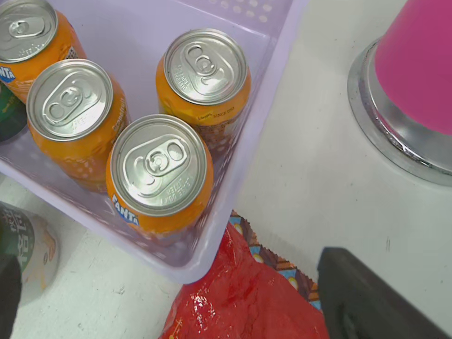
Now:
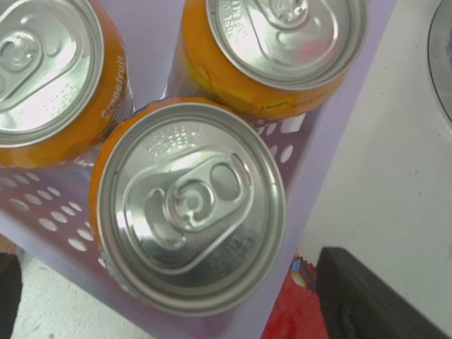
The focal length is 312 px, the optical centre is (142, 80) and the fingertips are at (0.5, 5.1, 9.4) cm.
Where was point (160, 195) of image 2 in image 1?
[141, 160]
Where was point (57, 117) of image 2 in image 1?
[89, 127]
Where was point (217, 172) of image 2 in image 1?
[171, 147]
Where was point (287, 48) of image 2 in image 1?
[207, 85]
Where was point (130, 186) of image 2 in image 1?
[126, 158]
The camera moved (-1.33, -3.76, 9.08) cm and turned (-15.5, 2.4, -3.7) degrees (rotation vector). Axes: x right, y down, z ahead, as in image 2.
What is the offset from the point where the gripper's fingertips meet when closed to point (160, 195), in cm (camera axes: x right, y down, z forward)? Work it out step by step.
Match in image 1: (141, 160)
Lens distortion: small
Corrected for the turn = (141, 160) rotated by (15.5, -2.4, 3.7) degrees = (126, 73)
Shift in y = 73 - 195 = -122 px
Pixels from centre = 73 - 80 = -7 px
Depth = (focal length · move down - pixels from centre · move ahead) / shift = (312 · (-3.76) - (-7) · 9.08) / (-122) = (-1173.12 - (-63.56)) / (-122) = -1109.56 / (-122) = 9.1 cm
Right of the camera ≈ 0.5 cm
Down from the camera ≈ 3.1 cm
Offset = (right, down, depth) - fingertips = (0.5, 3.1, 9.1) - (0.5, 5.1, 9.4) = (0.0, -2.0, -0.3) cm
Between the fingers? no
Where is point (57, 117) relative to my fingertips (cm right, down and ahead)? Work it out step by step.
Match in image 1: (89, 127)
Lens distortion: small
Corrected for the turn = (89, 127) rotated by (15.5, -2.4, 3.7) degrees = (75, 38)
Shift in y = 38 - 117 = -79 px
Pixels from centre = 38 - 80 = -42 px
Depth = (focal length · move down - pixels from centre · move ahead) / shift = (312 · (-3.76) - (-42) · 9.08) / (-79) = (-1173.12 - (-381.36)) / (-79) = -791.76 / (-79) = 10.0 cm
Right of the camera = (x - centre x) · depth / focal length = (57 - 142) · 10.0 / 312 = -2.7 cm
Down from the camera = (y - centre y) · depth / focal length = (117 - 80) · 10.0 / 312 = 1.2 cm
Offset = (right, down, depth) - fingertips = (-2.7, 1.2, 10.0) - (0.5, 5.1, 9.4) = (-3.2, -3.9, 0.6) cm
Between the fingers? no
